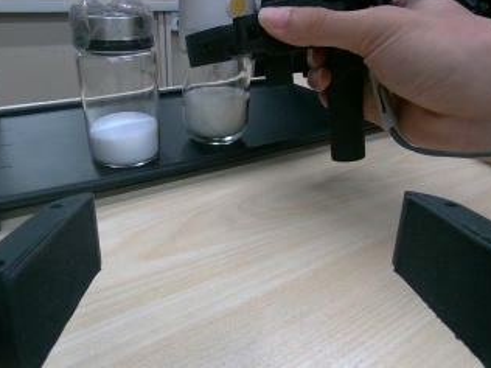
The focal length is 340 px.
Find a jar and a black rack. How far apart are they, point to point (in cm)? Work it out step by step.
Jar: pixel (117, 61), depth ≈ 22.2 cm
Black rack: pixel (41, 170), depth ≈ 25.8 cm
Offset in the image plane ≈ 9.9 cm
Depth offset = 25.8 - 22.2 = 3.6 cm
Distance = √(offset in the image plane² + depth offset²) = √(9.9² + 3.6²) = 10.5 cm
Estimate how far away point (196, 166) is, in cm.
26.8
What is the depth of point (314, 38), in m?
0.18
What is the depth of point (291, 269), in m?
0.18
